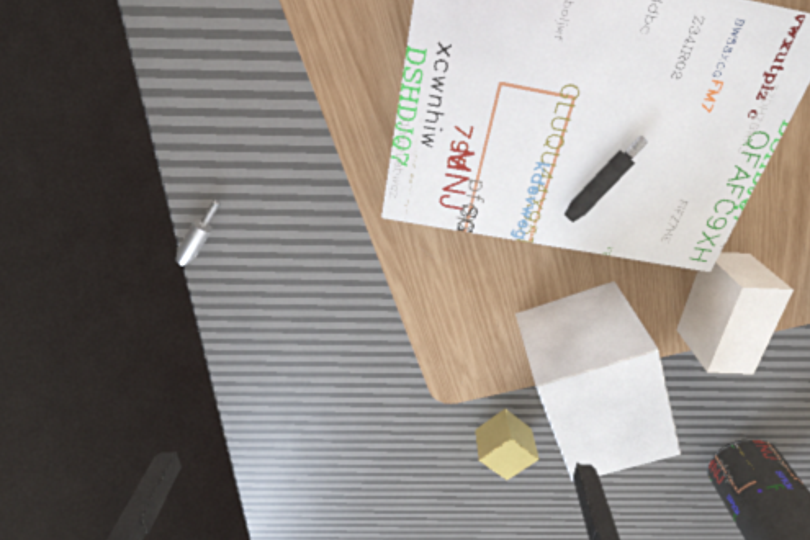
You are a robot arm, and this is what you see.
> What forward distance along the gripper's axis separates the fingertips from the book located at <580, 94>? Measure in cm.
Looks like 17.8 cm.
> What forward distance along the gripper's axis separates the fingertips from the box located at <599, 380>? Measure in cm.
Looks like 11.9 cm.
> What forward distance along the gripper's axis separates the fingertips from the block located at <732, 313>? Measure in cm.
Looks like 14.8 cm.
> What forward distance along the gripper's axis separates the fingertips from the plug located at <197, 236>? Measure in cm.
Looks like 17.7 cm.
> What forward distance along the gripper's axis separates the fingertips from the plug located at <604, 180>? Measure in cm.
Looks like 16.6 cm.
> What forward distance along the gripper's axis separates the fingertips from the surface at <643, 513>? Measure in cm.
Looks like 18.1 cm.
